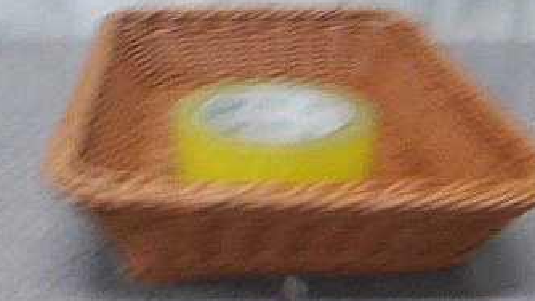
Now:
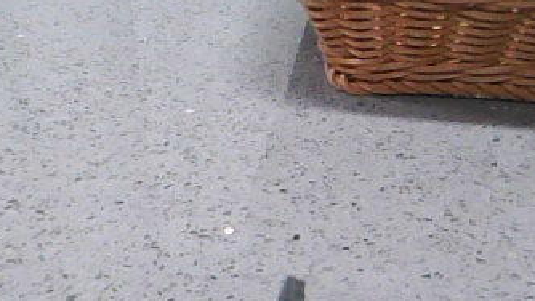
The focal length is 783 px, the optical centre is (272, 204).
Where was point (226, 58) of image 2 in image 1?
[36, 255]
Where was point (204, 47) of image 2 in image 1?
[14, 244]
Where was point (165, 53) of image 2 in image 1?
out of view
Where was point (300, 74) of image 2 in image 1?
[103, 266]
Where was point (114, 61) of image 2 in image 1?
out of view
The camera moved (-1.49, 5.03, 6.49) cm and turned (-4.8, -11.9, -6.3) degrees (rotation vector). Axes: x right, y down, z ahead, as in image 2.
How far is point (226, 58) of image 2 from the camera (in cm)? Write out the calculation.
Same point in image 1: (36, 255)
Lens distortion: small
With the camera's turn undone = (36, 255) rotated by (4.8, 11.9, 6.3) degrees = (205, 172)
Shift in y = 172 − 58 = 114 px
Pixels from centre = 172 − 204 = -32 px
Depth = (focal length × move down − pixels from centre × move ahead) / shift = (783 × 5.03 − (-32) × 6.49) / 114 = (3938.49 − (-207.68)) / 114 = 4146.17 / 114 = 36.4 cm
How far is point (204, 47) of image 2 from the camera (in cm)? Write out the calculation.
Same point in image 1: (14, 244)
Lens distortion: small
With the camera's turn undone = (14, 244) rotated by (4.8, 11.9, 6.3) degrees = (186, 159)
Shift in y = 159 − 47 = 112 px
Pixels from centre = 159 − 204 = -45 px
Depth = (focal length × move down − pixels from centre × move ahead) / shift = (783 × 5.03 − (-45) × 6.49) / 112 = (3938.49 − (-292.05)) / 112 = 4230.54 / 112 = 37.8 cm
